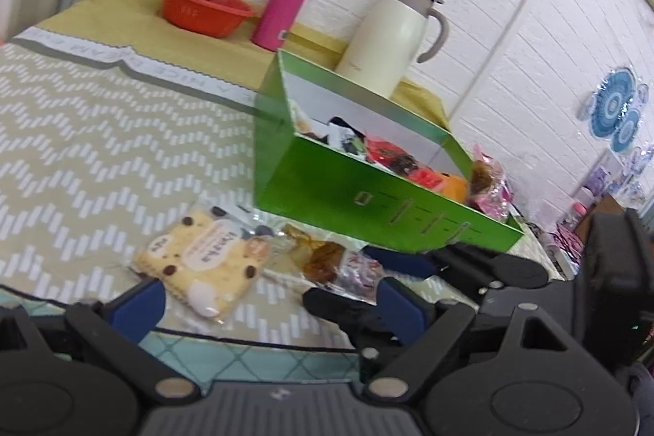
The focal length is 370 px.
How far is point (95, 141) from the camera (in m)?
0.25
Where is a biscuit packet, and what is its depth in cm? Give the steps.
Location: (208, 259)
Edge pixels: (172, 226), (251, 284)
Apparent span = sqrt((251 - 172)**2 + (284 - 226)**2) = 98 px
Real span ~ 5.8 cm
Distance = focal length * real span / apparent span = 370 * 5.8 / 98 = 21.9 cm
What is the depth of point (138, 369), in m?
0.06
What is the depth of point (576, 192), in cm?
119.4
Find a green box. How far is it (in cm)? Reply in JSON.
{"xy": [311, 182], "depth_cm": 26.5}
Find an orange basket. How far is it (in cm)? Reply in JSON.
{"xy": [216, 17], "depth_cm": 53.5}
